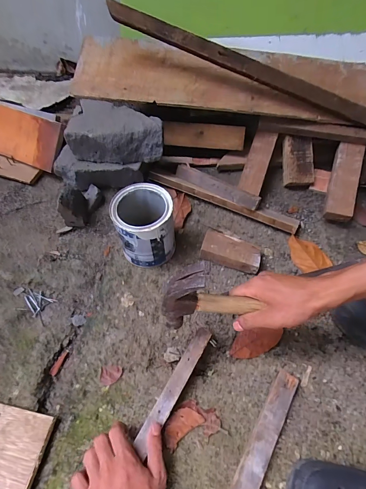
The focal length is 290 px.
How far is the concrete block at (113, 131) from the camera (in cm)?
64.2
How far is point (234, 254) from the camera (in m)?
0.575
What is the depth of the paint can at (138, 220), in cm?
56.7
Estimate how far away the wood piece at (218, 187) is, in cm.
65.6
